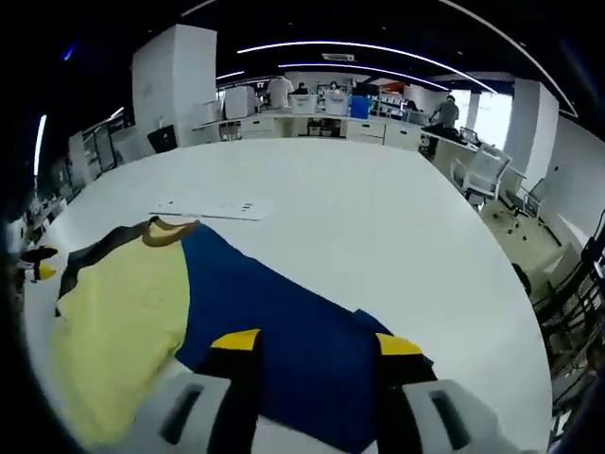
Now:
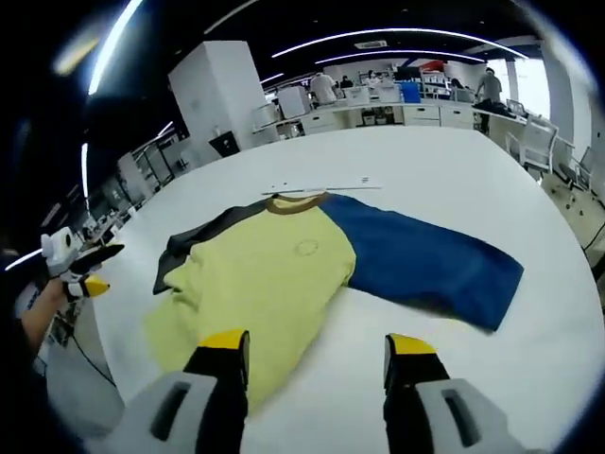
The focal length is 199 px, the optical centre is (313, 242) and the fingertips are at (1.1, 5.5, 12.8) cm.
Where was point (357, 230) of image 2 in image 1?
[205, 281]
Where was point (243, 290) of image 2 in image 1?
[100, 337]
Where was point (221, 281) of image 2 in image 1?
[90, 320]
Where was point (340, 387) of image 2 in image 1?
out of view
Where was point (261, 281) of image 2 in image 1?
[112, 330]
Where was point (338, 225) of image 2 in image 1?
[188, 272]
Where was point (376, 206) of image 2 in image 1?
[239, 248]
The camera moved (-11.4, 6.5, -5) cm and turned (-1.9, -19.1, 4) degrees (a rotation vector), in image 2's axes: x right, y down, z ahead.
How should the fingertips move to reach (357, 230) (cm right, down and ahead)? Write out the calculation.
In image 1: (205, 281)
Lens distortion: too large to triangulate
Depth: about 28.4 cm
Right of the camera = (x - centre x) * depth / focal length = (357 - 313) * 28.4 / 199 = 6.3 cm
Down from the camera = (y - centre y) * depth / focal length = (230 - 242) * 28.4 / 199 = -1.7 cm
Offset = (right, down, depth) - fingertips = (6.3, -1.7, 28.4) - (1.1, 5.5, 12.8) = (5.2, -7.2, 15.6) cm
Would closing now pinch that exact spot? no
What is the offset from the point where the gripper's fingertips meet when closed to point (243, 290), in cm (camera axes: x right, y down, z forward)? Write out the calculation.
In image 1: (100, 337)
Lens distortion: too large to triangulate
Depth: about 25.6 cm
Right of the camera: about -9.6 cm
Down from the camera: about 6.7 cm
Offset = (right, down, depth) - fingertips = (-9.6, 6.7, 25.6) - (1.1, 5.5, 12.8) = (-10.7, 1.2, 12.8) cm
Would closing now pinch that exact spot? no
